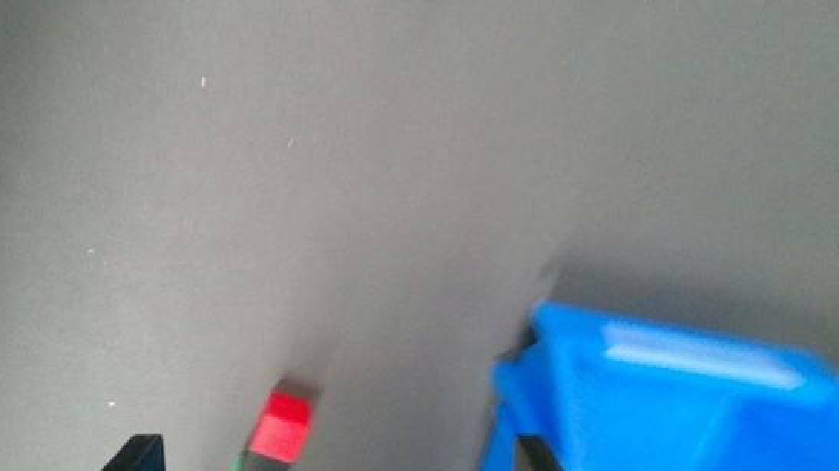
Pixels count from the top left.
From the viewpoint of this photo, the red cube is 43.8 centimeters away.
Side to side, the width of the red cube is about 3.7 centimeters.
